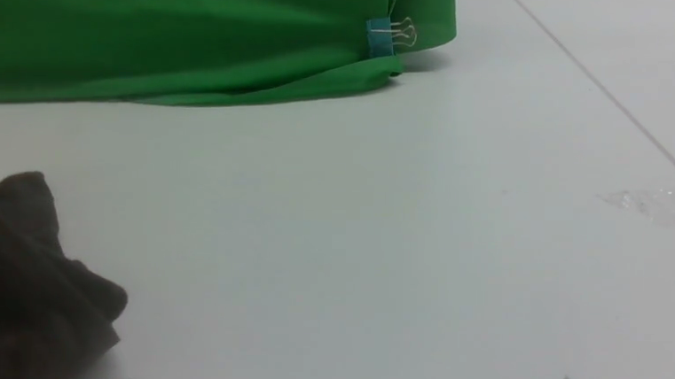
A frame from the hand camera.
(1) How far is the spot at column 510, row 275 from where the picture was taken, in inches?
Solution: 16.2 inches
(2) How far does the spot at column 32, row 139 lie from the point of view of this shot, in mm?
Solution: 552 millimeters
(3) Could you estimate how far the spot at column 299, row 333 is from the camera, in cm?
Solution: 37.2 centimeters
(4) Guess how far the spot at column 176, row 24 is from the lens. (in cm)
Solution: 61.7 centimeters
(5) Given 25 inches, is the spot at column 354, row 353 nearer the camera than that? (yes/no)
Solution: Yes
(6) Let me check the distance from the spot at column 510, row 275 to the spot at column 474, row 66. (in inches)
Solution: 11.7 inches
